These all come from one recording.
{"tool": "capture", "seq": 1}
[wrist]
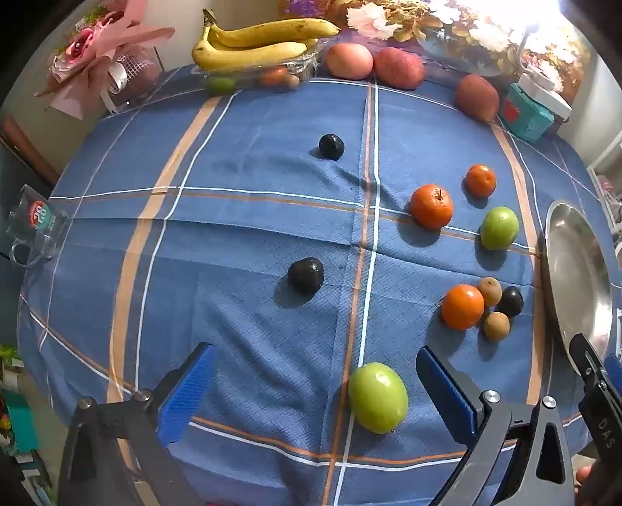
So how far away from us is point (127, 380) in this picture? 16.1cm
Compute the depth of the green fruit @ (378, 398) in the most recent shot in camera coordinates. 13.3cm
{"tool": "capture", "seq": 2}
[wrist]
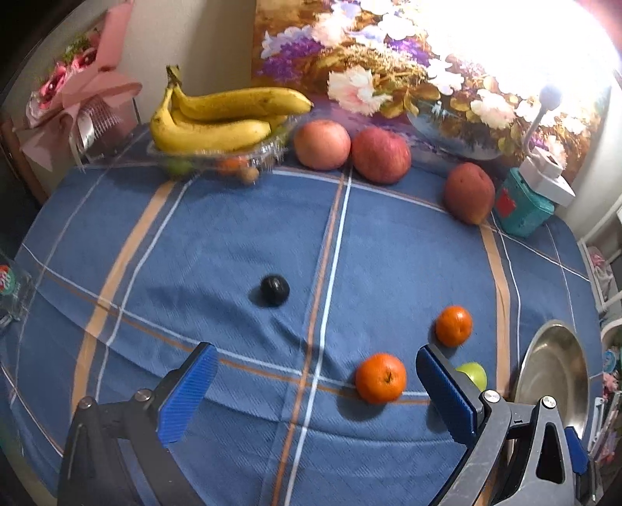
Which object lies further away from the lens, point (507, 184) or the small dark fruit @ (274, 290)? point (507, 184)
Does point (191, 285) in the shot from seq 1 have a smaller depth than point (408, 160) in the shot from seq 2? yes
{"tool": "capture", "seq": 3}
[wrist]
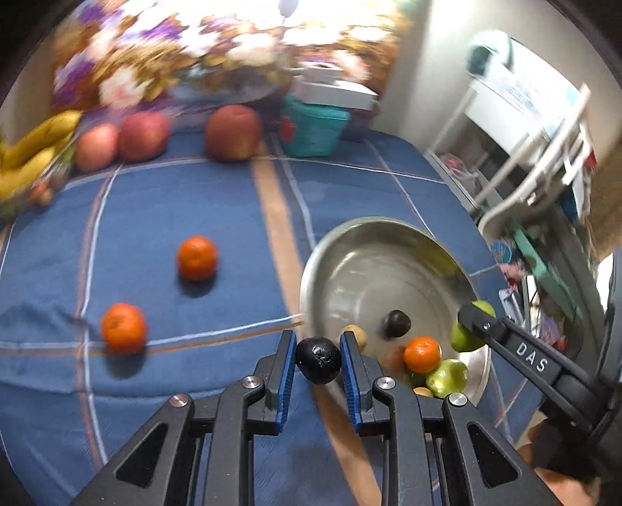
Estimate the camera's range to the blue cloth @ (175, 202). 21.8cm
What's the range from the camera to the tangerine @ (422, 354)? 19.1cm
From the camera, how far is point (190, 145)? 27.3cm
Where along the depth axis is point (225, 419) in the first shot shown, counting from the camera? 15.4cm
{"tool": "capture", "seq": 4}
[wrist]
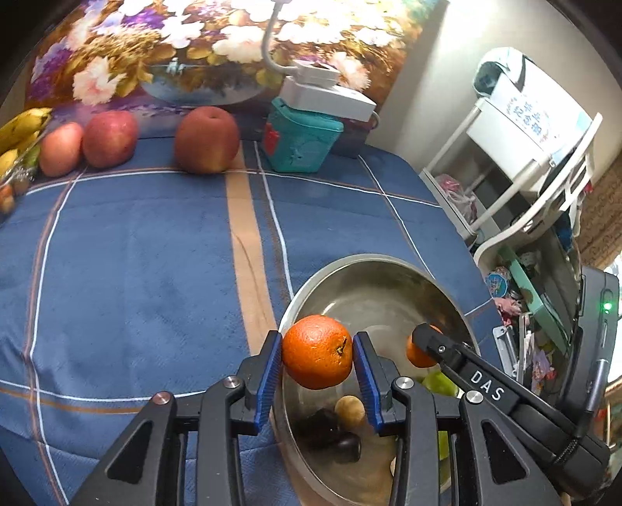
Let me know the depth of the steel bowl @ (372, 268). 21.7cm
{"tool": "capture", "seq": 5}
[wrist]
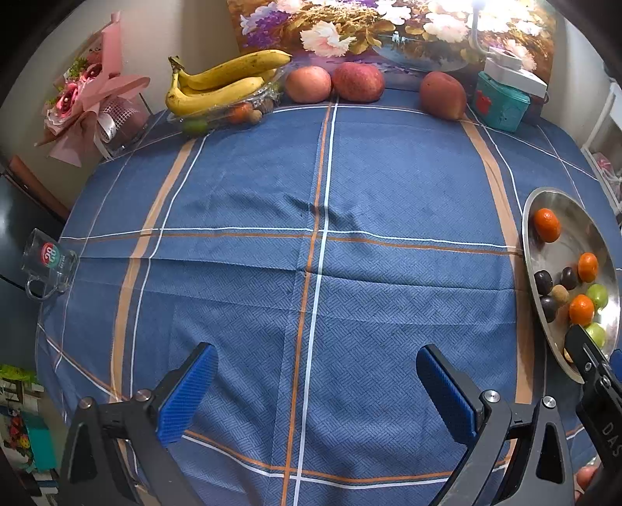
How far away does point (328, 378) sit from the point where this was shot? 17.2cm
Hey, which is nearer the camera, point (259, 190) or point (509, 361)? point (509, 361)
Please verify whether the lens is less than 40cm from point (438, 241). yes
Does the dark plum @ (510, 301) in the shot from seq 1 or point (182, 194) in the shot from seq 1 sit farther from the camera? point (182, 194) in the shot from seq 1
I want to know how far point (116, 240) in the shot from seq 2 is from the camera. 21.8cm
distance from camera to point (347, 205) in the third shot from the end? 29.5cm
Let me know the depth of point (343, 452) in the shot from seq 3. 15.5cm
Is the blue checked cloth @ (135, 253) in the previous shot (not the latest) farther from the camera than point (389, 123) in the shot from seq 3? no
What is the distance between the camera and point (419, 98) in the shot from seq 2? 23.7cm
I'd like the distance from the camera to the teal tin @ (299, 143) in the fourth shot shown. 25.1cm
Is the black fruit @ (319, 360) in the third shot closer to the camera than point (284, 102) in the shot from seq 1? yes
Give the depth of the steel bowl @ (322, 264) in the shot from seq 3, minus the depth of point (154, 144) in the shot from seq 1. -3.4cm
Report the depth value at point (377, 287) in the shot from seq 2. 21.7cm
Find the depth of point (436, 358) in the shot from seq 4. 14.2cm
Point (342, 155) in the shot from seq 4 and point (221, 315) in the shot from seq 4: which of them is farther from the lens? point (342, 155) in the shot from seq 4
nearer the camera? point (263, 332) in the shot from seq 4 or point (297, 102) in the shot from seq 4 point (263, 332) in the shot from seq 4
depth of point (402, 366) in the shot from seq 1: 16.6cm
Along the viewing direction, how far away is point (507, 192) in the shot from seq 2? 26.0cm
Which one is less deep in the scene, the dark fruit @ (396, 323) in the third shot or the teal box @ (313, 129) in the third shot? the dark fruit
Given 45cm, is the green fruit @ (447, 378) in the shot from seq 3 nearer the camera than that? yes
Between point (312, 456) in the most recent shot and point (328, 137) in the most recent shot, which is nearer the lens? point (312, 456) in the most recent shot
